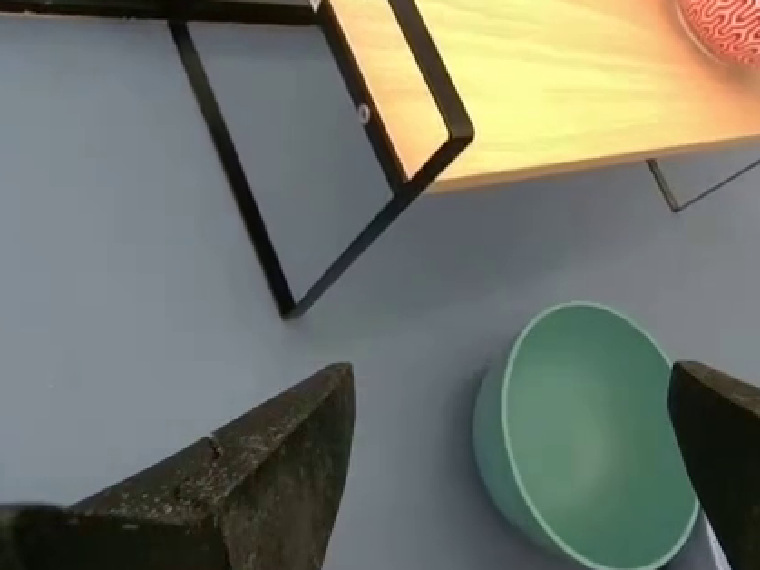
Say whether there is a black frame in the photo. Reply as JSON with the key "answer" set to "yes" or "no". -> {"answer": "yes"}
Estimate the sideways and vertical offset of the green bowl at (592,436) from the gripper's line of sight. -> 0.077 m right, 0.173 m down.
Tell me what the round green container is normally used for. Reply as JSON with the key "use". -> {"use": "holding food or other items"}
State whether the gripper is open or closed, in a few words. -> The gripper is open.
